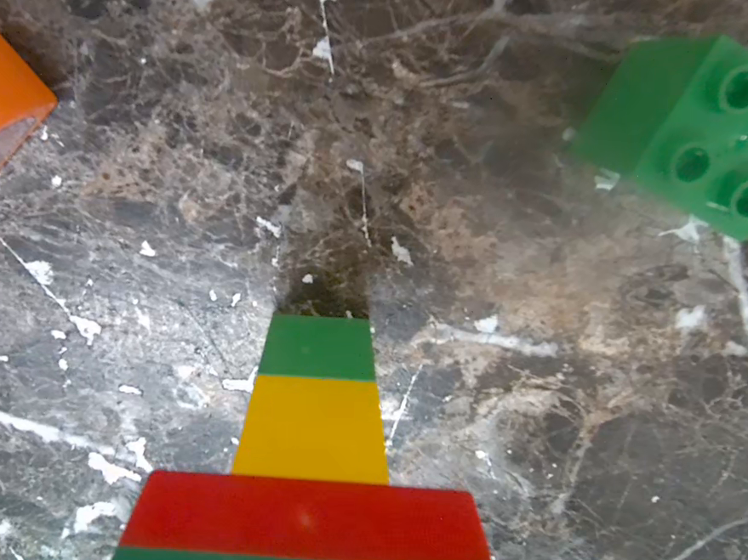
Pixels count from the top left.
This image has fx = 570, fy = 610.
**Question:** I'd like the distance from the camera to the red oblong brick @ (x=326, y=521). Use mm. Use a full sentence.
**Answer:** The red oblong brick @ (x=326, y=521) sits 101 millimeters from the camera.

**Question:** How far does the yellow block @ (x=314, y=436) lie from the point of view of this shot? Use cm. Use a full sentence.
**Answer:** The distance between the lens and the yellow block @ (x=314, y=436) is 12.8 centimeters.

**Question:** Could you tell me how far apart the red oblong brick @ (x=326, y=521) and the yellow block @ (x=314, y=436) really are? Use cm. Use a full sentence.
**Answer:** From the red oblong brick @ (x=326, y=521) to the yellow block @ (x=314, y=436) it is 2.8 centimeters.

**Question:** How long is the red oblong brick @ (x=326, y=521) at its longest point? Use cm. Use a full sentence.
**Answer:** At its longest, the red oblong brick @ (x=326, y=521) measures roughly 6.2 centimeters.

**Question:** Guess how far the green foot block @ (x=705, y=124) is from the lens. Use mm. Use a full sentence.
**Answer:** The z-distance from the camera to the green foot block @ (x=705, y=124) is 124 millimeters.

